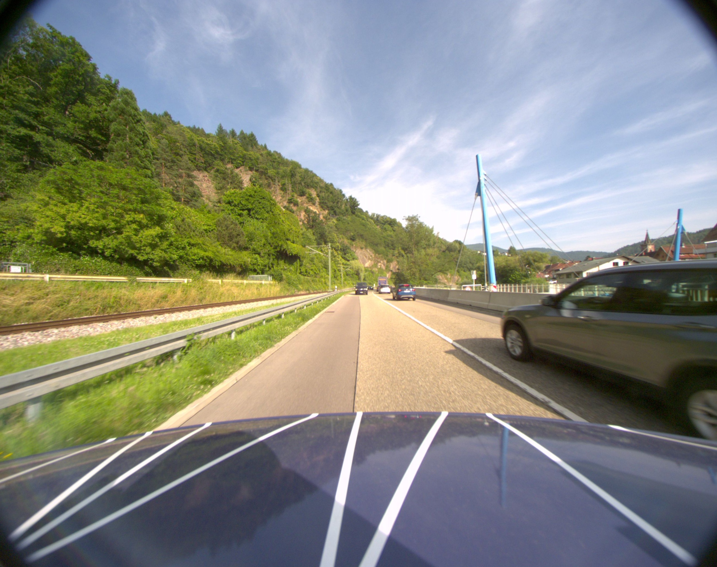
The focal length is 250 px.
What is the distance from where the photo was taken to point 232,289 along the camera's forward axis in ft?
80.5

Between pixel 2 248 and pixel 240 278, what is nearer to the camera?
pixel 2 248

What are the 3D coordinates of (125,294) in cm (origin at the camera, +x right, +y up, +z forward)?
(-1380, -50, 1480)

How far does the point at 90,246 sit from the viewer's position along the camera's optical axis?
16.9 meters

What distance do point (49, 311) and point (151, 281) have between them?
643 cm

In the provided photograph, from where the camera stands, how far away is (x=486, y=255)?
2862 cm

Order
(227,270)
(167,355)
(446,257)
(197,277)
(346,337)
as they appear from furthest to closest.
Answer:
(446,257), (227,270), (197,277), (346,337), (167,355)

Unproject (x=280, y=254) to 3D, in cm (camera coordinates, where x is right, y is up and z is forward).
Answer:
(-1478, 605, 4709)

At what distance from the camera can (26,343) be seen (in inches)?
295

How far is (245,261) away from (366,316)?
79.7ft

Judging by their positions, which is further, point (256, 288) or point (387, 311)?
point (256, 288)

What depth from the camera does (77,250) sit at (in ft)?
56.7

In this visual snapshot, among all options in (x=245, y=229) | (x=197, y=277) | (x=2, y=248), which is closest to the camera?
(x=2, y=248)

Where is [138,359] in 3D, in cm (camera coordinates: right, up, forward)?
(-335, -110, 380)

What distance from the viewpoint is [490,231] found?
28541 mm

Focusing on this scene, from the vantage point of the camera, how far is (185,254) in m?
24.5

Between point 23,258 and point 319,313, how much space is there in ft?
59.5

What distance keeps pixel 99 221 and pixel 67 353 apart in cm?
1767

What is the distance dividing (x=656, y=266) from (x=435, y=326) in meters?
106

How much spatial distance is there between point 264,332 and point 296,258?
1855 inches

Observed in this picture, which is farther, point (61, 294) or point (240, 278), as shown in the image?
point (240, 278)

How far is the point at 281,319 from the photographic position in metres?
10.7

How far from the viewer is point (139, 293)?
15.6 metres
